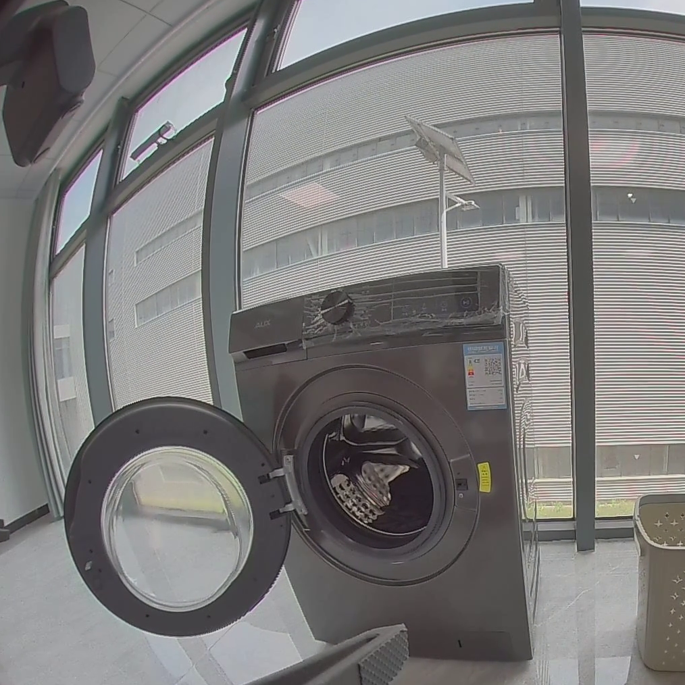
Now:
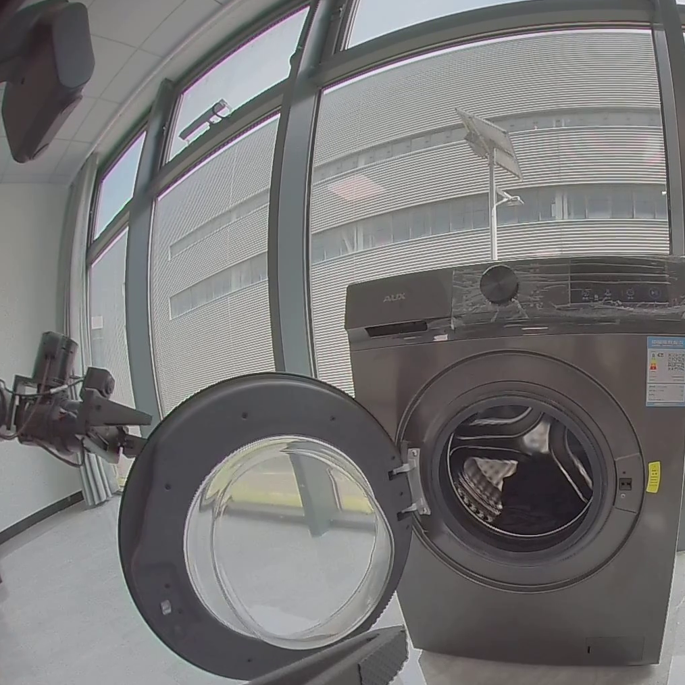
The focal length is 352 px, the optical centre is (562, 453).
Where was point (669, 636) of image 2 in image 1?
[549, 633]
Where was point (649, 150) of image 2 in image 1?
[549, 155]
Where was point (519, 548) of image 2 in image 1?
[386, 546]
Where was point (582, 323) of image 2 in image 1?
[406, 337]
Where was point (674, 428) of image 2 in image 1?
[500, 430]
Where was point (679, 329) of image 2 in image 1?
[494, 335]
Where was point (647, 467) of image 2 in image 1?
[477, 468]
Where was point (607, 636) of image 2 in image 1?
[475, 630]
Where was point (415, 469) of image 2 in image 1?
[290, 474]
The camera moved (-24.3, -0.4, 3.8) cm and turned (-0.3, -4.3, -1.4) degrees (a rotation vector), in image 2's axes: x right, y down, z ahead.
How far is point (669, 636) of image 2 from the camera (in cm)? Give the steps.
In image 1: (549, 633)
Lens distortion: too large to triangulate
Depth ≈ 81.2 cm
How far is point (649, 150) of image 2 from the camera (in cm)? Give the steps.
In image 1: (549, 155)
Lens distortion: too large to triangulate
Depth ≈ 94.9 cm
